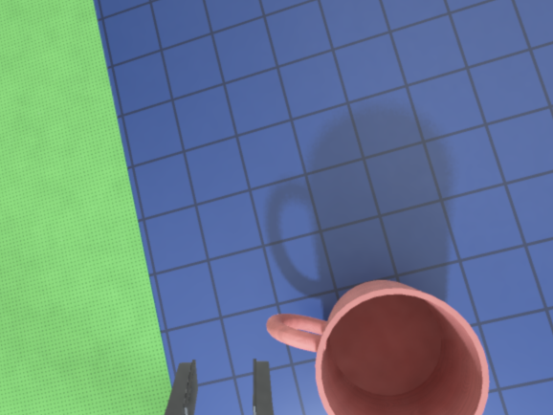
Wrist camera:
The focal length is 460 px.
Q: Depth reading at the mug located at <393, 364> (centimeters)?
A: 34.1
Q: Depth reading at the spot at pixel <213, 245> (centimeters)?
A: 37.7
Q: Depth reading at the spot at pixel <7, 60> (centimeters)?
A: 142.2
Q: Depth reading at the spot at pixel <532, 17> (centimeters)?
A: 35.9
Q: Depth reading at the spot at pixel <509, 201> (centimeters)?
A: 34.6
